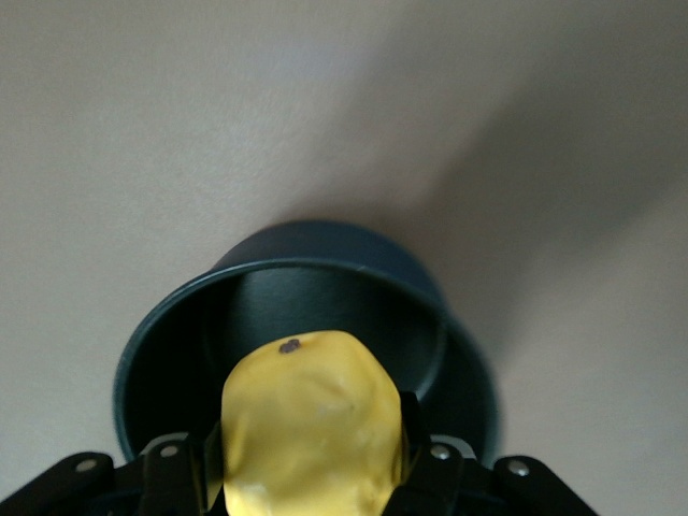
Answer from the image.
How far is pixel (585, 97) from me, looking through this camera?
[A] 20.8 cm
[B] 31.8 cm
[C] 13.6 cm
[D] 8.9 cm
A
If I'm looking through this camera, how far away is the pot near (313, 306)?
[A] 97.3 cm
[B] 61.1 cm
[C] 38.4 cm
[D] 24.1 cm
D
Pixel (439, 330) closer than 10 cm to the lens?
[A] Yes
[B] No
B
